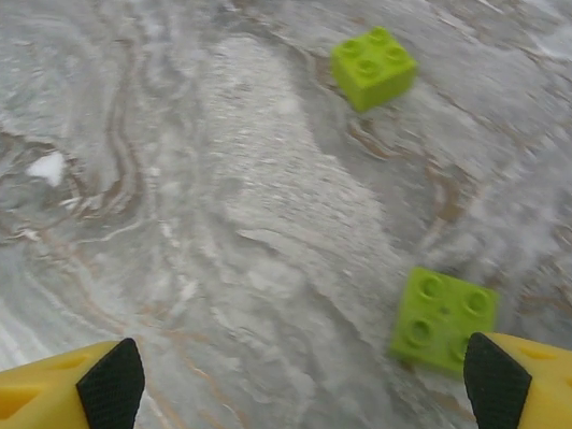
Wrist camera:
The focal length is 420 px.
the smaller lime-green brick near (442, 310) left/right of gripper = right
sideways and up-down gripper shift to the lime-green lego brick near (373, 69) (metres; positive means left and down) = -0.036, -0.042
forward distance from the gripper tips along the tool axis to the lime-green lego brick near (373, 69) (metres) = 0.136
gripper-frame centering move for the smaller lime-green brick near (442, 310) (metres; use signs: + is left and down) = -0.050, 0.027
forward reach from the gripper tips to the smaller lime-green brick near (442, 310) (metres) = 0.047
